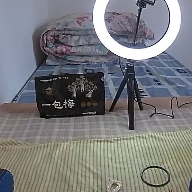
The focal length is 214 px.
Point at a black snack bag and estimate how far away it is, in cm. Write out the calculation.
Location: (71, 95)
Edge pixels: (35, 97), (104, 92)
Apparent size = √((104 - 35)² + (97 - 92)²) = 69 px
Actual size ≈ 23.5 cm
Distance from the camera = focal length · actual size / apparent size = 214 · 23.5 / 69 = 72.9 cm
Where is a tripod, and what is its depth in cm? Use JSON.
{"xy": [131, 92], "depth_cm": 66.4}
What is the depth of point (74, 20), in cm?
125.5
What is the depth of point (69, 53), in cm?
131.7
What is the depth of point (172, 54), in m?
1.85
